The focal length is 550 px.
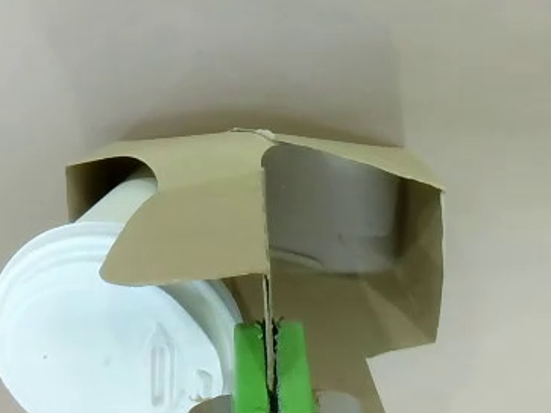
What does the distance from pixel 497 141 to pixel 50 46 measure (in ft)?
0.921

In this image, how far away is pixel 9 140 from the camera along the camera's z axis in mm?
322

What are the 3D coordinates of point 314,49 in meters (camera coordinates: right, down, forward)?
(0.023, -0.090, 0.308)

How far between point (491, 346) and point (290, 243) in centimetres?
17.6

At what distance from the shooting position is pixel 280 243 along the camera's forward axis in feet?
1.140

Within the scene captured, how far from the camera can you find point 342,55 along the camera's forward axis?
0.309 m

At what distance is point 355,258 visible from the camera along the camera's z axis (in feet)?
1.153

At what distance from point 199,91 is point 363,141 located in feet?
0.334

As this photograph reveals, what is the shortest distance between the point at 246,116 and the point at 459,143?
13.2 centimetres

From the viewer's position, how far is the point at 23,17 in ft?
0.970

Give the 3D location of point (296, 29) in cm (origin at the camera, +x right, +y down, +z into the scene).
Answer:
(1.3, -10.1, 30.4)

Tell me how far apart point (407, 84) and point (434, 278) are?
115 millimetres

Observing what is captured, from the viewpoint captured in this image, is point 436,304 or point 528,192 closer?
point 436,304

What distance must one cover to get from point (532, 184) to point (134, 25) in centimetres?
26.9

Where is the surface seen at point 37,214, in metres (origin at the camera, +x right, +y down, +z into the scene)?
(-0.157, 0.005, 0.339)

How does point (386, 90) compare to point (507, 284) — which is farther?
point (507, 284)

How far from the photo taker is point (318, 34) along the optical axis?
0.305m

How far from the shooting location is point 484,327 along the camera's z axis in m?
0.375

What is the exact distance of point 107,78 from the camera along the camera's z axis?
311 mm

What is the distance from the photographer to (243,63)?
1.018 feet
